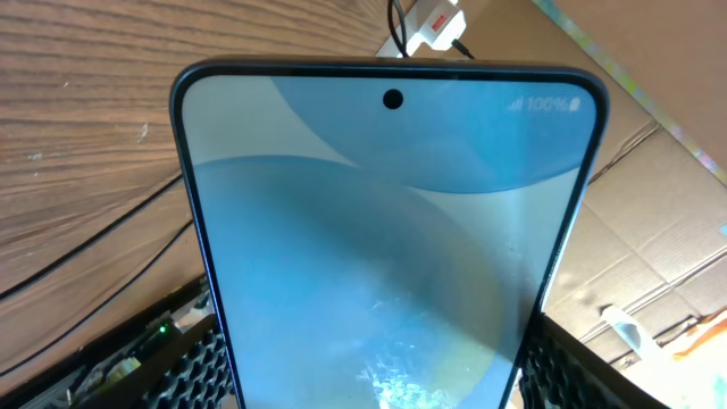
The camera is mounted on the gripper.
Operator: What move in the plane at right angles to the fingers makes the tool tip face the phone at (387,172) head-on? I need it in cm.
Robot: 0.5 to the right / 4.8 up
